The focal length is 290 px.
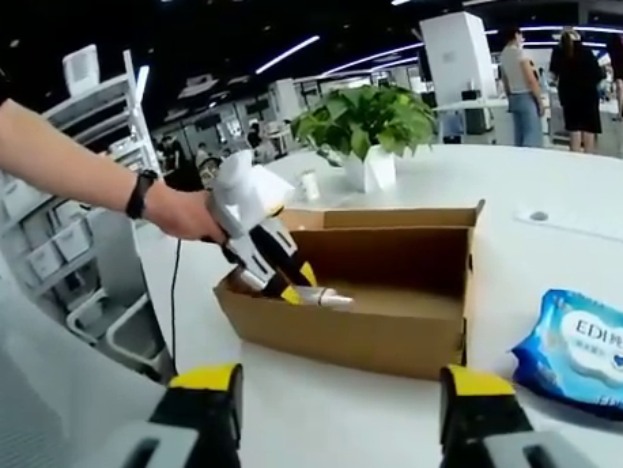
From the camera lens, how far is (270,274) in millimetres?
322

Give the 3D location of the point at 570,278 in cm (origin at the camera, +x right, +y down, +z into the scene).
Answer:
(34.3, 6.0, 26.2)

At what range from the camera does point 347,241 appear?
0.395 m

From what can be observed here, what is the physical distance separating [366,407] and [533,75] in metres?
2.830

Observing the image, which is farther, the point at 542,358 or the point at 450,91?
the point at 450,91

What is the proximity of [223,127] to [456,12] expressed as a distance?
518.4cm

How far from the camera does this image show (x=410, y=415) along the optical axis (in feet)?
0.686

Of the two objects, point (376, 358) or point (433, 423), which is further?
point (376, 358)

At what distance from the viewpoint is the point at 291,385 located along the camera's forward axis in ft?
0.928

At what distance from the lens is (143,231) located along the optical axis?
4.093ft

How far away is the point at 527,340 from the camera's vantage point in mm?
186

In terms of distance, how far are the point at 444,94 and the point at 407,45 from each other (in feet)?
4.654

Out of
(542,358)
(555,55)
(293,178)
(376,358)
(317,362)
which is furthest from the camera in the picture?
(555,55)

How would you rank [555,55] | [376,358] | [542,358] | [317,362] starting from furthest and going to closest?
[555,55] > [317,362] > [376,358] > [542,358]

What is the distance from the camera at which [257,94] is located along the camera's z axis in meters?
5.489

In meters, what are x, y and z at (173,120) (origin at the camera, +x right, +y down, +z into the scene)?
(-2.927, -2.339, 5.148)

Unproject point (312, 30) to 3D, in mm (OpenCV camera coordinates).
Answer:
(-82, -3674, 4232)

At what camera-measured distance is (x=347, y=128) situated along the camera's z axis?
67.3 cm

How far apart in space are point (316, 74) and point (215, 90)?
2145 millimetres

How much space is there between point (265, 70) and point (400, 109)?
5804 millimetres

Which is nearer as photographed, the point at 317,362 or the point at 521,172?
the point at 317,362

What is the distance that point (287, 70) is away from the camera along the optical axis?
211.84 inches

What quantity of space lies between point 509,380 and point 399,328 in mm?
130
